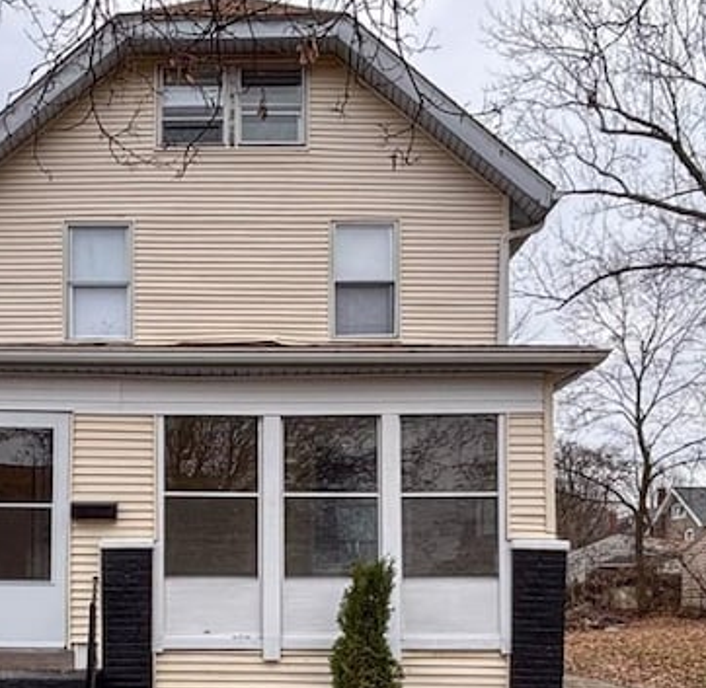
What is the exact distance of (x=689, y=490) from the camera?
46030mm

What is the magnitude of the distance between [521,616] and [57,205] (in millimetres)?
6030

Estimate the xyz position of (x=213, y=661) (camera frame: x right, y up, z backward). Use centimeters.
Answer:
(-116, -267, -841)

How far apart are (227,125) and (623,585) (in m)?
17.2

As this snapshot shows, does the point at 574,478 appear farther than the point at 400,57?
Yes

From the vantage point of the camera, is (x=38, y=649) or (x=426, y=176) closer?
(x=38, y=649)

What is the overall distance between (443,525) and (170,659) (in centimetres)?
255

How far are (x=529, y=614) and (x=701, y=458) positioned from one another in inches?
736

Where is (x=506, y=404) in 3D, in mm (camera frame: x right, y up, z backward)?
(1313, -519, -8510)

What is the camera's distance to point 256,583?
8515 mm

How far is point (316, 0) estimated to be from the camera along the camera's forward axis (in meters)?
3.66

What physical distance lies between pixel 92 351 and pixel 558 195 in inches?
184

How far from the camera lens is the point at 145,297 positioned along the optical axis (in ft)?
33.0

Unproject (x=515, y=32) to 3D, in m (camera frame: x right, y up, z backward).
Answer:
(2.05, 3.91, -12.64)

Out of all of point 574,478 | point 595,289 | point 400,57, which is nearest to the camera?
point 400,57

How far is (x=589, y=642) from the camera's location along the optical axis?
18261 mm

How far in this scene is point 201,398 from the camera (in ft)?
28.7

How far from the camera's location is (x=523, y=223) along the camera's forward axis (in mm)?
10525

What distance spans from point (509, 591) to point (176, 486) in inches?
118

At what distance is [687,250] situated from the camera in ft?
75.0

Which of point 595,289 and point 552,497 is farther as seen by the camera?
point 595,289

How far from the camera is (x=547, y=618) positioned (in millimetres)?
8127

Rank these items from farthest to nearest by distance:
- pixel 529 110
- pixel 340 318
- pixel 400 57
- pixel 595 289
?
1. pixel 595 289
2. pixel 529 110
3. pixel 340 318
4. pixel 400 57
